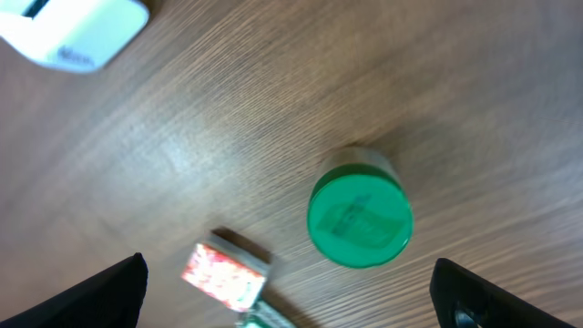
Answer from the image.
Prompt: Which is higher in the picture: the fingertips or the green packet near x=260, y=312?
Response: the fingertips

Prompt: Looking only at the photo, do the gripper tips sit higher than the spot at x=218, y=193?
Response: no

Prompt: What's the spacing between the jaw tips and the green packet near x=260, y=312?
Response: approx 9.6 in

